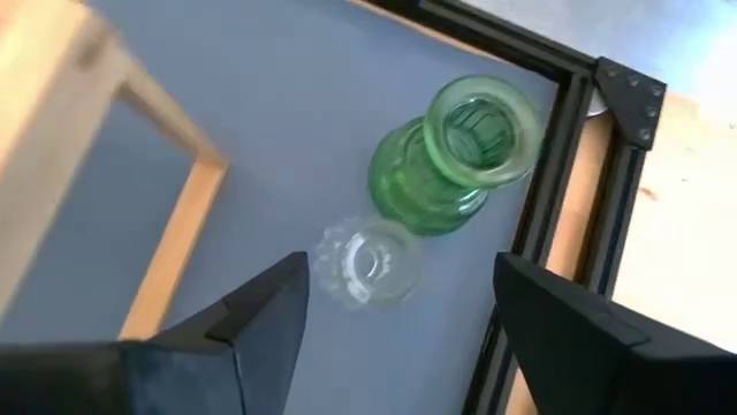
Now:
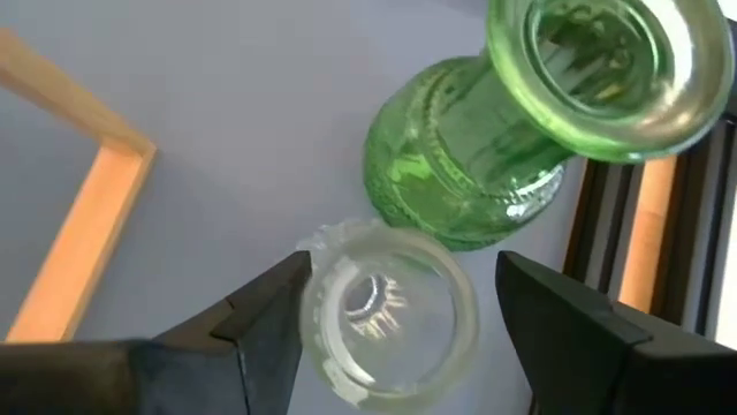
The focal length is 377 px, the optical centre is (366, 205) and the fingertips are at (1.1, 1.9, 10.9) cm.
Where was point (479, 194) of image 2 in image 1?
[437, 201]
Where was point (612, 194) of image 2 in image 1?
[546, 190]
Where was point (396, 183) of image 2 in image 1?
[388, 192]
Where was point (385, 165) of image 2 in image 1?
[381, 180]
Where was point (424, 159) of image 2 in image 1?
[405, 178]
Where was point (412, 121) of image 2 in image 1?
[395, 154]
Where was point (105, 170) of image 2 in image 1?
[197, 178]
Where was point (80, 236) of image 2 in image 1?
[182, 223]
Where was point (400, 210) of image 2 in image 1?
[390, 208]
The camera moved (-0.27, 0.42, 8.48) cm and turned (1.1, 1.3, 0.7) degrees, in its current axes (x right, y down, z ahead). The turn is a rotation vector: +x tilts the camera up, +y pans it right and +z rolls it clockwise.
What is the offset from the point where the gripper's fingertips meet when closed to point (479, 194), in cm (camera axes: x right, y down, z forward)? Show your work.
In image 1: (437, 201)
Lens distortion: small
With the camera's turn undone = (437, 201) rotated by (-1.1, -1.3, -0.7) degrees = (428, 207)
Disparity in x = 428 - 479 = -51 px
Pixels from centre = 428 - 366 = 62 px
Depth = (focal length * move right - pixels from centre * move ahead) / disparity = (377 * (-0.27) - 62 * 8.48) / (-51) = (-101.79 - 525.76) / (-51) = -627.55 / (-51) = 12.3 cm
Right of the camera = (x - centre x) * depth / focal length = (479 - 366) * 12.3 / 377 = 3.7 cm
Down from the camera = (y - centre y) * depth / focal length = (194 - 205) * 12.3 / 377 = -0.4 cm
From the fingertips = (right, down, depth) - fingertips = (3.7, -0.4, 12.3) - (1.1, 1.9, 10.9) = (2.6, -2.3, 1.4) cm
Would the fingertips close on that exact spot? no
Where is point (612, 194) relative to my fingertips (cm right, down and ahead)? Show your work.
In image 1: (546, 190)
Lens distortion: small
With the camera's turn undone = (546, 190) rotated by (-1.1, -1.3, -0.7) degrees = (535, 195)
Disparity in x = 535 - 612 = -77 px
Pixels from centre = 535 - 366 = 169 px
Depth = (focal length * move right - pixels from centre * move ahead) / disparity = (377 * (-0.27) - 169 * 8.48) / (-77) = (-101.79 - 1433.12) / (-77) = -1534.91 / (-77) = 19.9 cm
Right of the camera = (x - centre x) * depth / focal length = (612 - 366) * 19.9 / 377 = 13.0 cm
Down from the camera = (y - centre y) * depth / focal length = (194 - 205) * 19.9 / 377 = -0.6 cm
From the fingertips = (right, down, depth) - fingertips = (13.0, -0.6, 19.9) - (1.1, 1.9, 10.9) = (11.9, -2.5, 9.0) cm
Would the fingertips close on that exact spot? no
